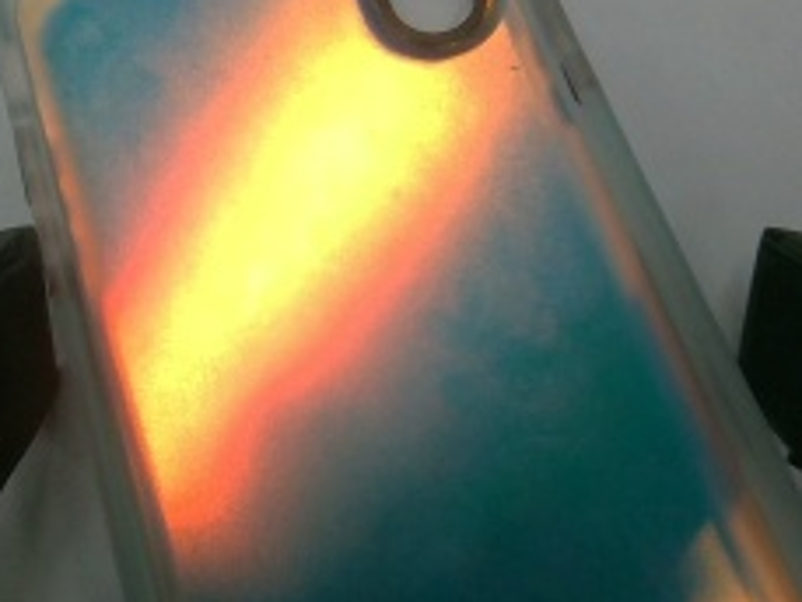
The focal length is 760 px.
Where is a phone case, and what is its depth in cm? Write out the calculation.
Location: (401, 267)
Edges: (63, 384), (658, 210)
Span in pixels = √((658 - 63)² + (384 - 210)²) = 620 px
Real span ≈ 8.1 cm
Depth = focal length · real span / span in pixels = 760 · 8.1 / 620 = 9.9 cm
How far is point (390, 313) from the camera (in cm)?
9.9
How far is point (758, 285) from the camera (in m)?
0.081
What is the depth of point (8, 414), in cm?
7.8
